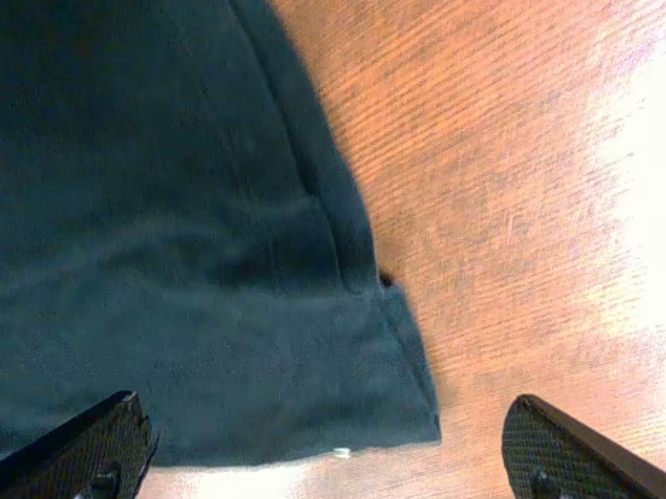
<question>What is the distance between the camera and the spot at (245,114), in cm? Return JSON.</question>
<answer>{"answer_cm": 14.4}</answer>
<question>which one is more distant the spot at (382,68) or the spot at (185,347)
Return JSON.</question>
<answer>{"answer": "spot at (185,347)"}</answer>
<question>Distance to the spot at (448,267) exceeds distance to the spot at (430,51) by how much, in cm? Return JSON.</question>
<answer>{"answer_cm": 2.9}</answer>
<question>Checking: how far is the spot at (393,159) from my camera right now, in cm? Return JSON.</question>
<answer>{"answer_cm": 14.4}</answer>
